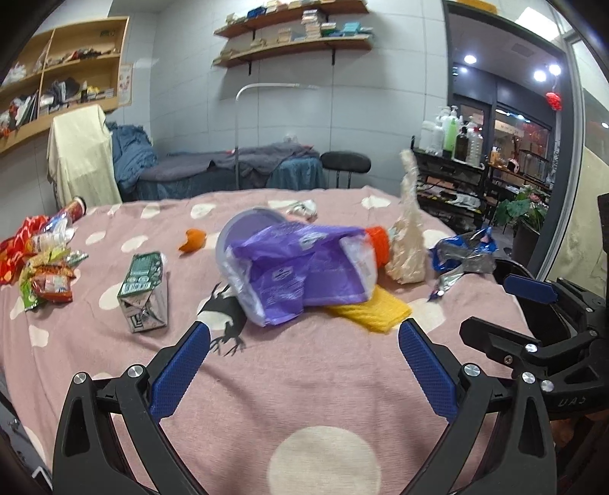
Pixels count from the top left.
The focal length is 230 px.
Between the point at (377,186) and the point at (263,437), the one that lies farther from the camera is the point at (377,186).
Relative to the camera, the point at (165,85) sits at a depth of 175.6 cm.
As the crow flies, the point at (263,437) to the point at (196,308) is 15.6 cm.
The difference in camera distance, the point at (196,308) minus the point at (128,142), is -133.0 cm.
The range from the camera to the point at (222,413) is 12.9 cm.
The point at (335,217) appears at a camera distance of 42.7 cm.
